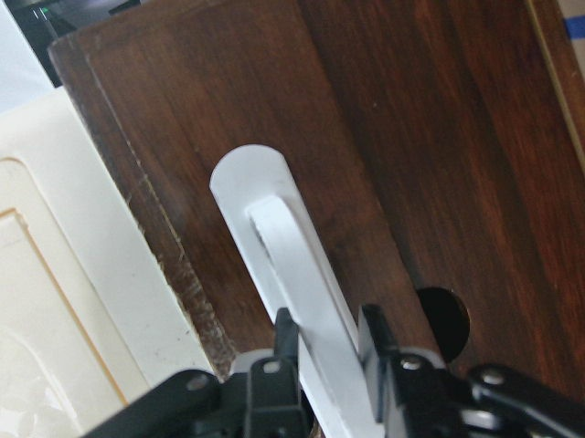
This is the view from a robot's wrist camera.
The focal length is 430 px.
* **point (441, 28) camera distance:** 18.3 centimeters
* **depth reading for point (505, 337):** 20.3 centimeters
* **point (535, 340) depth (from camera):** 20.6 centimeters
